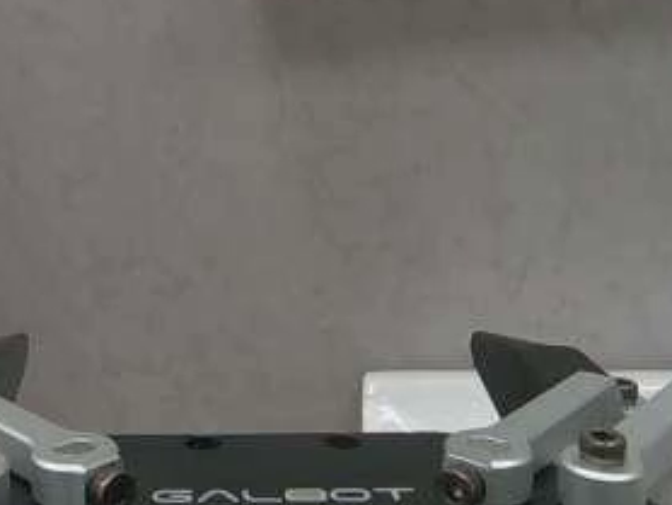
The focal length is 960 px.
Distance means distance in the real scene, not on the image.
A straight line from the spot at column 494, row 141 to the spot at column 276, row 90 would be 16.0cm long.
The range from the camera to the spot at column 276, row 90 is 69.5cm.
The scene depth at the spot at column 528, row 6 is 66.2cm.
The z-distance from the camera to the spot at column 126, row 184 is 72.6cm.
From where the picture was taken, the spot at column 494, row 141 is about 69.1cm away.
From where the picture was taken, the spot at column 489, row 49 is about 67.3cm away.
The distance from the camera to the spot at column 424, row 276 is 72.4cm.
